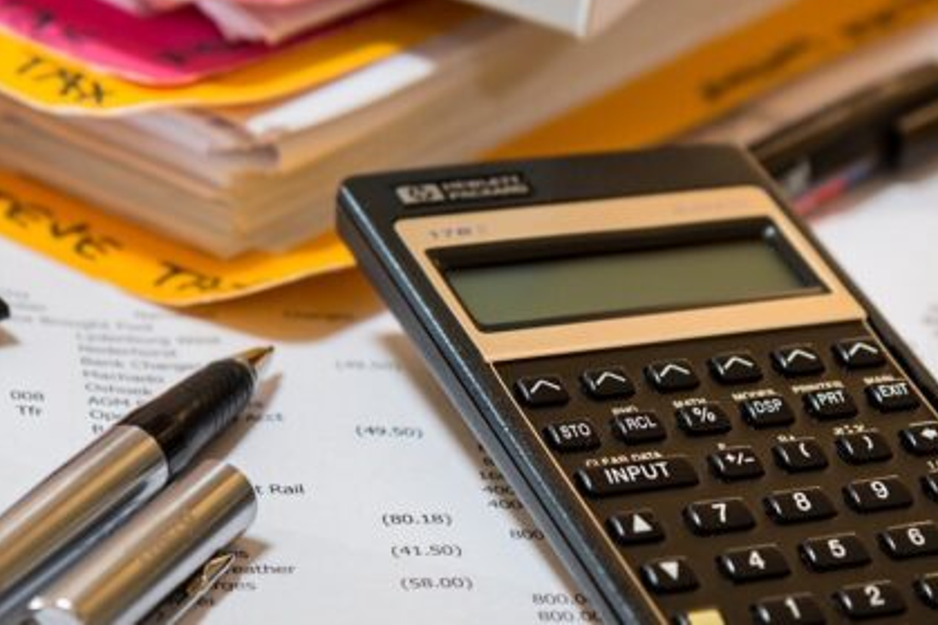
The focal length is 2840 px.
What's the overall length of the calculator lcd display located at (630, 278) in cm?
6.6cm
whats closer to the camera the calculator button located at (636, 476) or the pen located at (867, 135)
the calculator button
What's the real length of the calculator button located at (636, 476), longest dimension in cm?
2.0cm
